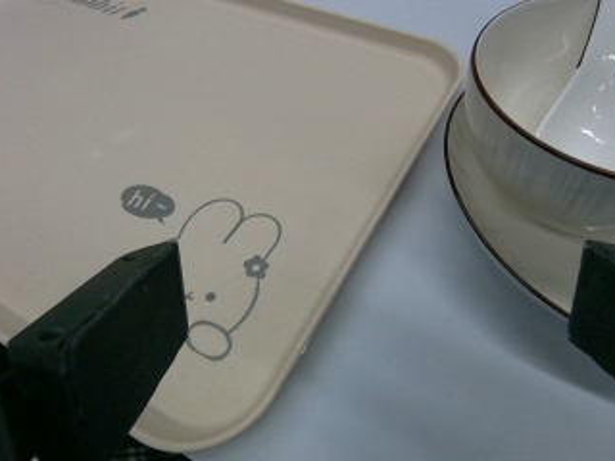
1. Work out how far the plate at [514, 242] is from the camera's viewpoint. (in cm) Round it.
The depth is 18 cm.
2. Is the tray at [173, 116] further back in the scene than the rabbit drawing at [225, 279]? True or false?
true
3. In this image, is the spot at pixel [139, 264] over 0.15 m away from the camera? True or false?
false
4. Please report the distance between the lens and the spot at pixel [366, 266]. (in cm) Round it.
I'd estimate 19 cm.
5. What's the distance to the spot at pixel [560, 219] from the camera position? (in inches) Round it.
6 in.
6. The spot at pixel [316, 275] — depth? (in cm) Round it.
Approximately 19 cm.
